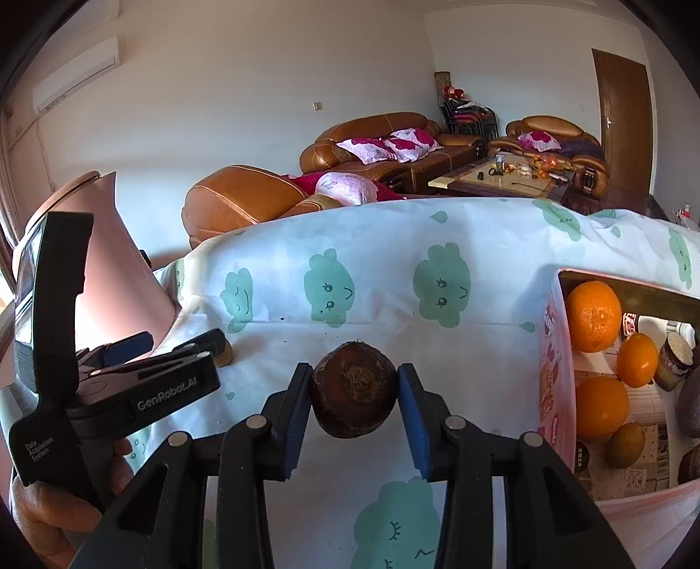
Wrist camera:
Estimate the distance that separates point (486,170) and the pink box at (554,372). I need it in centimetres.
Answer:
It's about 183.7 cm.
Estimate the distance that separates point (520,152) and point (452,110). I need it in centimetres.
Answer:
It's about 128.4 cm.
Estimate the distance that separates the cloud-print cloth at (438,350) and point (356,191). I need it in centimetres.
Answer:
It's about 112.4 cm.
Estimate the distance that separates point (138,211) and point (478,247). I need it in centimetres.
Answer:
It's about 227.6 cm.
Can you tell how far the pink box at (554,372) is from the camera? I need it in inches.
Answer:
About 4.4 in.
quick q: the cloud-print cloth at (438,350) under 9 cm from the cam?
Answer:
Nope.
